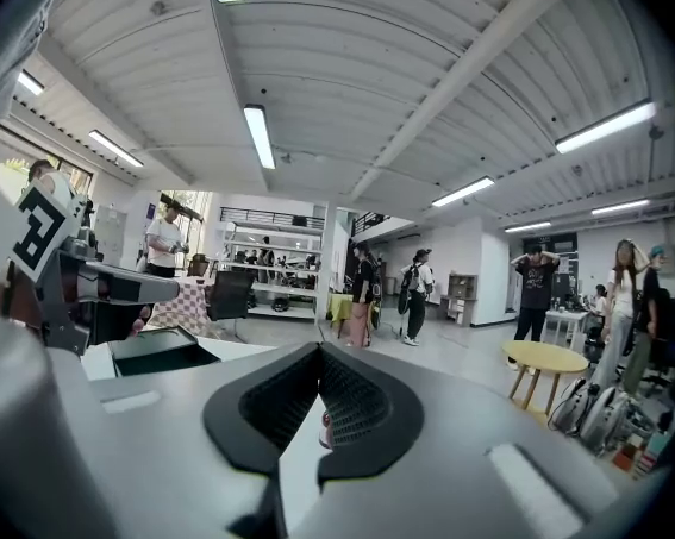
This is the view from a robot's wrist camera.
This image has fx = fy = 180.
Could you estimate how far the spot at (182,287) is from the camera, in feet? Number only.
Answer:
5.5
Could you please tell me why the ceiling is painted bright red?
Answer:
It isn't red; it's whitish.
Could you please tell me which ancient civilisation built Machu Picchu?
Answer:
The Inca.
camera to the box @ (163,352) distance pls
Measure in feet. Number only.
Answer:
1.1
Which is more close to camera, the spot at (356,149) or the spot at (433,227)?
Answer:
spot at (356,149)
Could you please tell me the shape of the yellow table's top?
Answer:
Round.
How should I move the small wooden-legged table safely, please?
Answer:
Clear the top, then lift it evenly.
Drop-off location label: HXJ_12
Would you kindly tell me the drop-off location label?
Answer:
The drop-off location label is HXJ_12.
